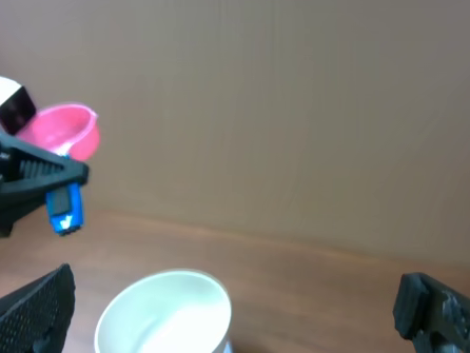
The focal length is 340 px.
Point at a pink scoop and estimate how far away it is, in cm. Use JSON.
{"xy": [62, 131], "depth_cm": 35.3}
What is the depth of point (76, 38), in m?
0.703
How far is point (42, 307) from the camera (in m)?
0.080
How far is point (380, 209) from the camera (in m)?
0.607
